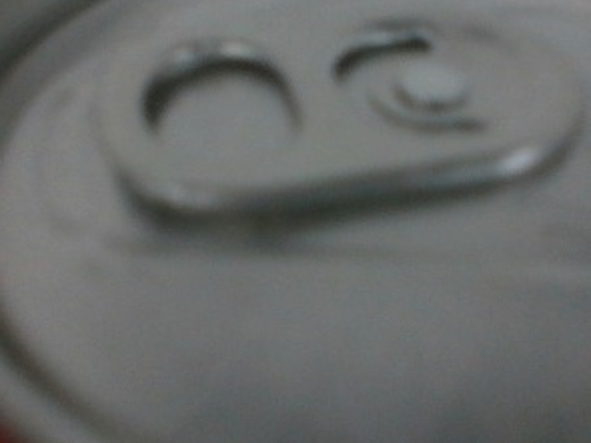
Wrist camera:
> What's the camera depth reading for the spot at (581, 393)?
roughly 19.9 cm
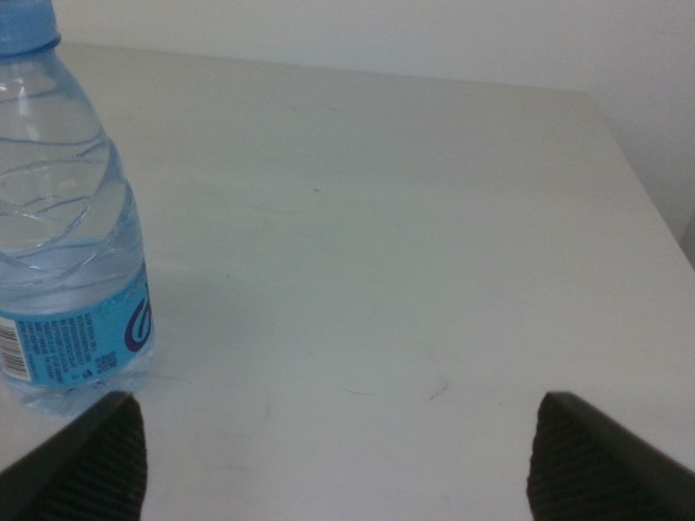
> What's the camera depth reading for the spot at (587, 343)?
roughly 34.6 cm
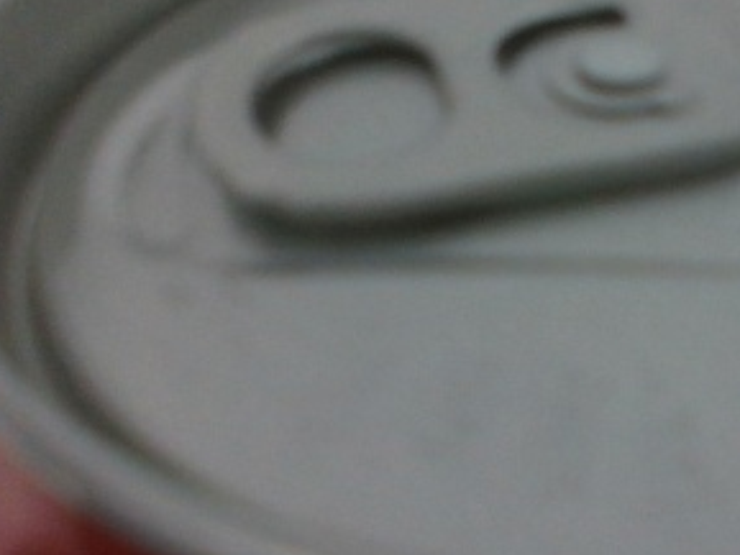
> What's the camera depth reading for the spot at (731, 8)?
roughly 28.9 cm
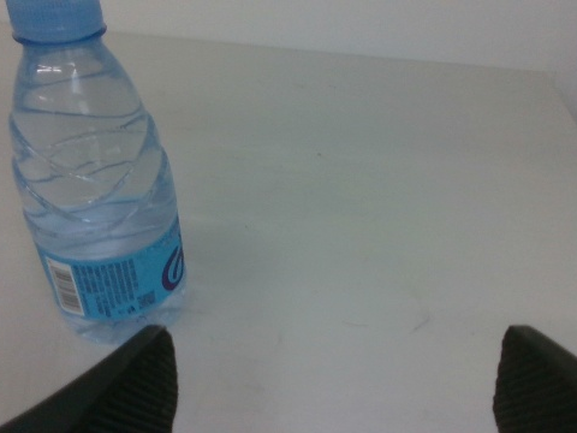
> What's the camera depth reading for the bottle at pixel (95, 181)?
roughly 22.3 cm
